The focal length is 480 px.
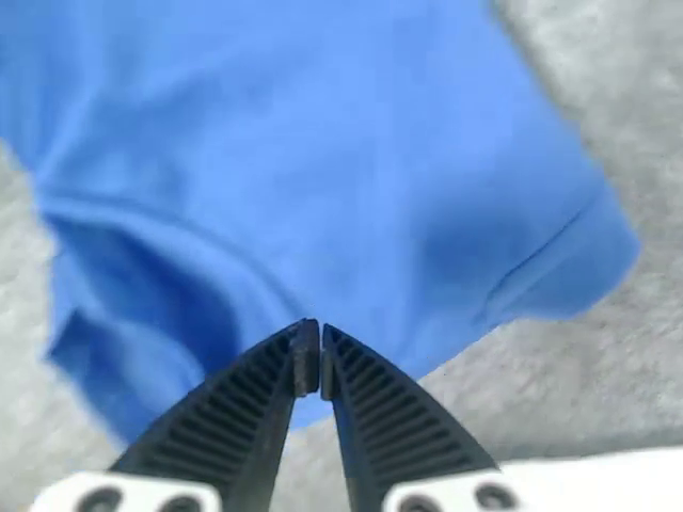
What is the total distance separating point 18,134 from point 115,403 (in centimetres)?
11.2

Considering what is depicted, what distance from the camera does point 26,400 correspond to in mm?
203

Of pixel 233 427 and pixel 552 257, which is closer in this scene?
pixel 233 427

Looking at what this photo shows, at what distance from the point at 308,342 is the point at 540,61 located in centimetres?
12.3

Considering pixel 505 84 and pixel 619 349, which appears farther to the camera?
pixel 619 349

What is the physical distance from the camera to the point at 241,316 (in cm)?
19.3

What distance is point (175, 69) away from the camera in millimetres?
159

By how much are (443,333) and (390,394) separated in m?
0.10

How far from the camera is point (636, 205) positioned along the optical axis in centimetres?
18.3

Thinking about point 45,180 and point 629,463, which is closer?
point 45,180

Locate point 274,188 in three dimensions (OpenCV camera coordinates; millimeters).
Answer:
(-28, -25, 174)

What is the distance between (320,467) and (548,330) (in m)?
0.12

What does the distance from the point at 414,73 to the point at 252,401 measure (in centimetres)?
11.9

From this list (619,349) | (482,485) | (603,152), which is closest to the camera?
(482,485)

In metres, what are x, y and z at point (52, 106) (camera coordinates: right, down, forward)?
(-0.100, -0.050, 0.161)

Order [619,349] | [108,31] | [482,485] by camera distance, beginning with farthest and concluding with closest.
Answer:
[619,349] > [108,31] > [482,485]

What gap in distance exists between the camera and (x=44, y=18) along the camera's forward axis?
152 mm

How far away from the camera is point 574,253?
0.19 metres

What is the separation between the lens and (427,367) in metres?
0.21

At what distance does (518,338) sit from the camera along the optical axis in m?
0.20

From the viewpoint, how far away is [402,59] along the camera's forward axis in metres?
0.16

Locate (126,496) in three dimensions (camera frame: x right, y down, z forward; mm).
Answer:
(-32, 34, 68)

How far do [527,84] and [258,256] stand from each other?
0.374 feet
